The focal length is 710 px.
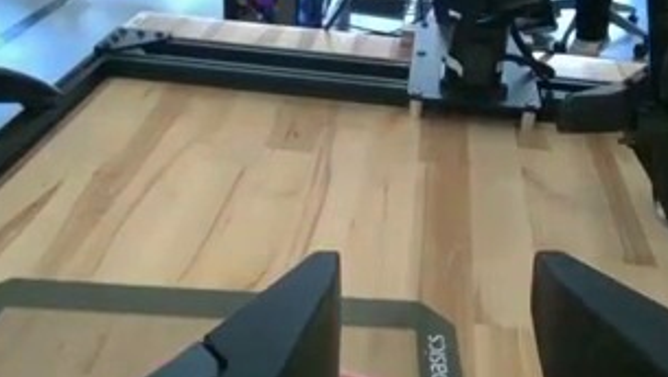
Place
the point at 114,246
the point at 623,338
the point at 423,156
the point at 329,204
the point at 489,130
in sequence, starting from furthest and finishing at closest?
the point at 489,130 → the point at 423,156 → the point at 329,204 → the point at 114,246 → the point at 623,338

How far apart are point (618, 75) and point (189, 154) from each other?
45.1 centimetres

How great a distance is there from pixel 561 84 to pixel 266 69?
0.301 m

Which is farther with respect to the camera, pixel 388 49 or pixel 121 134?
pixel 388 49

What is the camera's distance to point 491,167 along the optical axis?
602mm

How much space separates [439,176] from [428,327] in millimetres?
183

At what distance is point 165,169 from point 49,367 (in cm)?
21.2

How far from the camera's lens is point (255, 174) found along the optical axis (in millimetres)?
581

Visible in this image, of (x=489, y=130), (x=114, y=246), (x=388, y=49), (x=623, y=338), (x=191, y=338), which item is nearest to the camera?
(x=623, y=338)

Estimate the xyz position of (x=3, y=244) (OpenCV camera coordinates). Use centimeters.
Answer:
(-22.2, 3.7, 49.2)

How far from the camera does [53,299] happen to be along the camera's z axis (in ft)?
1.468

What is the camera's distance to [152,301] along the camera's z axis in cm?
45.0

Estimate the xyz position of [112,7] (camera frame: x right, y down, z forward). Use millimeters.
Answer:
(-1044, -860, 3397)

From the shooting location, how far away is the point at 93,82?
2.300 feet

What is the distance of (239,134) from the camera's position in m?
0.635

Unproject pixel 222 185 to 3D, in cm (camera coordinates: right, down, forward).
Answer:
(-8.7, -0.3, 56.3)

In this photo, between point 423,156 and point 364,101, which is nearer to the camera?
point 423,156

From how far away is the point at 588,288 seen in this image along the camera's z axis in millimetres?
90

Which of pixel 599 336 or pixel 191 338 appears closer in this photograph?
pixel 599 336

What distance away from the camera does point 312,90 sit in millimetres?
705

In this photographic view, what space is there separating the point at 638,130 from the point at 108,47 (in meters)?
0.527

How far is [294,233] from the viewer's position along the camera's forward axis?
0.513 metres

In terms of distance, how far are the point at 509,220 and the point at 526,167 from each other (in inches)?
3.36
